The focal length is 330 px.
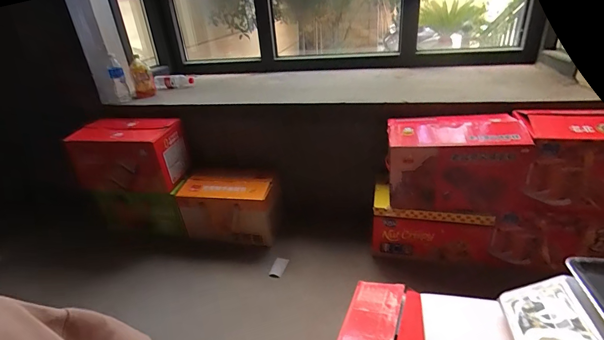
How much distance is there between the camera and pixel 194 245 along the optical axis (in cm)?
145.7

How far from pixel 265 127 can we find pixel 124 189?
662 millimetres

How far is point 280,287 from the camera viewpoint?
123.8 centimetres

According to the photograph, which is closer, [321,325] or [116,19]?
[321,325]

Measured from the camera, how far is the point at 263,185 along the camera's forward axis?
1385 mm

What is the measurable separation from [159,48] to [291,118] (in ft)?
3.121

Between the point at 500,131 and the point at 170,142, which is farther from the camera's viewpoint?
the point at 170,142

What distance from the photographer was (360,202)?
1.480 meters

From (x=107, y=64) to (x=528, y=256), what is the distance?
1794mm

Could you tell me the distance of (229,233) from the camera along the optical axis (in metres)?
1.414

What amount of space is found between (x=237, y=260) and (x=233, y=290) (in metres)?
0.136

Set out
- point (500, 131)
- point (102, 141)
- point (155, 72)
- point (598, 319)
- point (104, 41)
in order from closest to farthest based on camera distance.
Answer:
point (598, 319), point (500, 131), point (102, 141), point (104, 41), point (155, 72)

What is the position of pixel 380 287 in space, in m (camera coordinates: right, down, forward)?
(0.212, 0.316, 0.899)

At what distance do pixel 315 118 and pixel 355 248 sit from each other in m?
0.570

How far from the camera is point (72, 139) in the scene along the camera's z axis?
1.334 m

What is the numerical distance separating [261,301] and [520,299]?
0.872 meters

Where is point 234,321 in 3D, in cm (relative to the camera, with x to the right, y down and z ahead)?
(-22.9, 51.7, 113.8)

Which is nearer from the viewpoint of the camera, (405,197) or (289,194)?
(405,197)

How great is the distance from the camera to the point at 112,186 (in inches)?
56.34

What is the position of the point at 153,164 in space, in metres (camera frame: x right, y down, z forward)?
(-0.590, -0.023, 1.325)

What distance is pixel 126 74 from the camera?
1.455 metres

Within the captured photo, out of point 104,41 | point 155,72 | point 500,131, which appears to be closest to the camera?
point 500,131

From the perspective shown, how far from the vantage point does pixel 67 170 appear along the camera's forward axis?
56.09 inches
